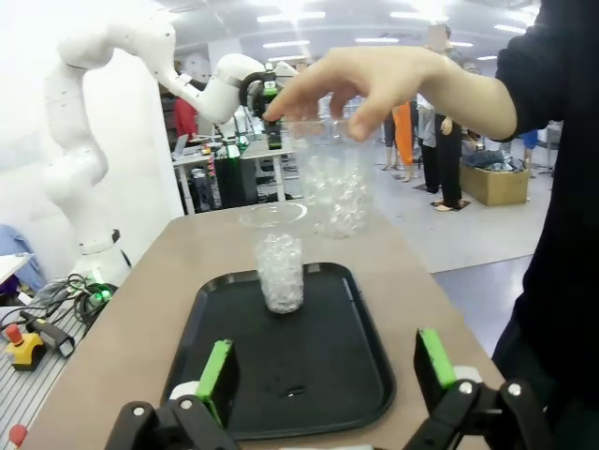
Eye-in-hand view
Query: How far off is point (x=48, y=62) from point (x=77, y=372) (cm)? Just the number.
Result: 206.7
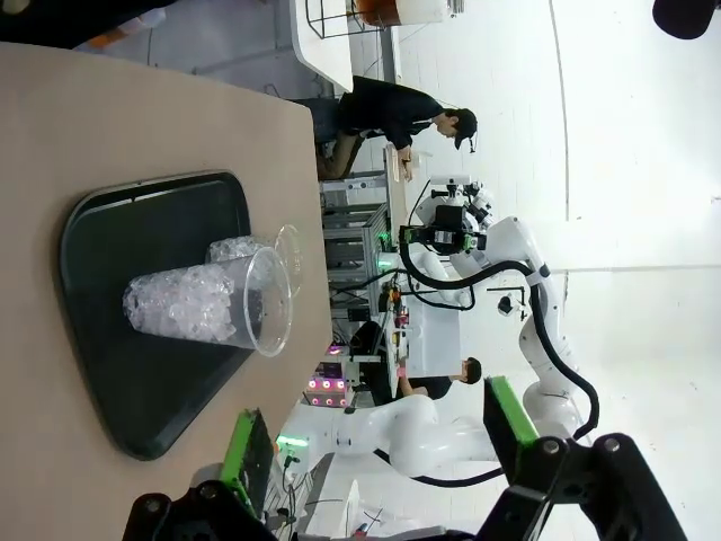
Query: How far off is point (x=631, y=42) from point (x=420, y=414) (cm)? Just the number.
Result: 374.0
